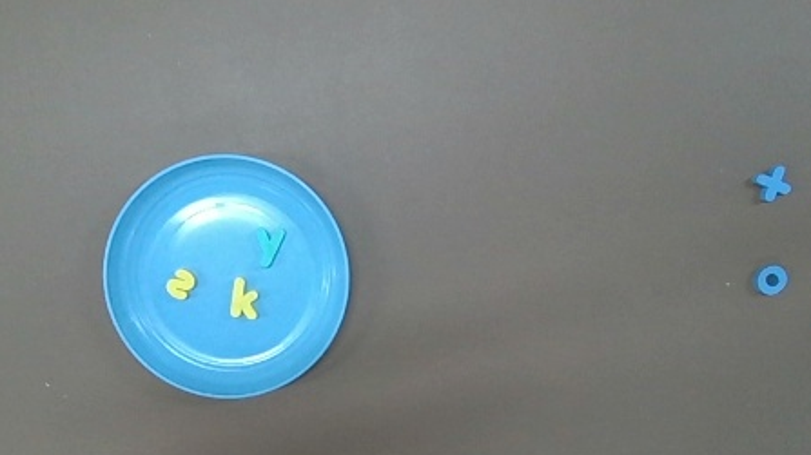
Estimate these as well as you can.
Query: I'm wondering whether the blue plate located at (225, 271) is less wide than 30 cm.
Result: yes
